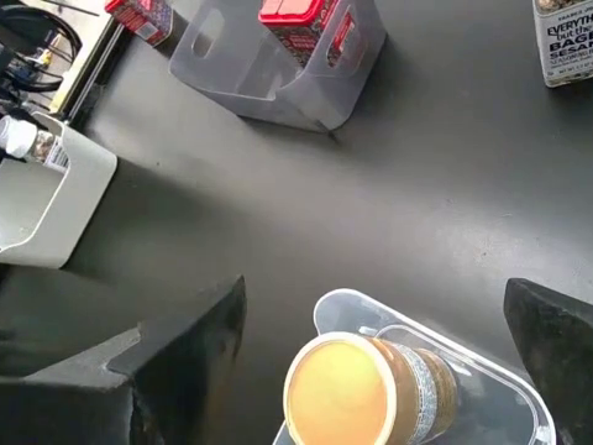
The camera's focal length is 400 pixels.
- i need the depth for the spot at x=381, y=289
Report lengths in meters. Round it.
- About 0.30m
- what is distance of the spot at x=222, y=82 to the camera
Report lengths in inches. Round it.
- About 18in
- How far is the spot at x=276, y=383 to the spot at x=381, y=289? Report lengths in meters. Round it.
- About 0.12m
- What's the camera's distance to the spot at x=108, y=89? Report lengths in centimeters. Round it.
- About 73cm
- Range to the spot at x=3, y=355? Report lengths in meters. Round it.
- About 0.62m
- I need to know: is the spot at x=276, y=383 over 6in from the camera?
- Yes
